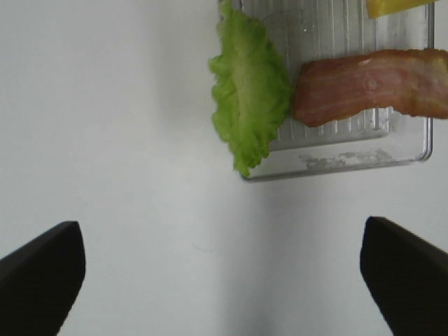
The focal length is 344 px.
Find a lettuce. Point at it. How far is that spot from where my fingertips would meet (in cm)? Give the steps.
Where the fingertips would meet: at (222, 243), depth: about 12.1 cm
Lettuce: at (250, 91), depth: about 24.8 cm
Ahead = object depth - fingertip depth = 24.8 - 12.1 = 12.7 cm
Right of the fingertips: about 2.0 cm
Down from the fingertips: about -7.6 cm
Straight-line distance = sqrt(ahead^2 + right^2 + down^2) = sqrt(12.7^2 + 2.0^2 + (-7.6)^2) = 14.9 cm
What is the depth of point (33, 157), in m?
0.286
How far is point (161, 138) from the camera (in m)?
0.279
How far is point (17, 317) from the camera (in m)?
0.083
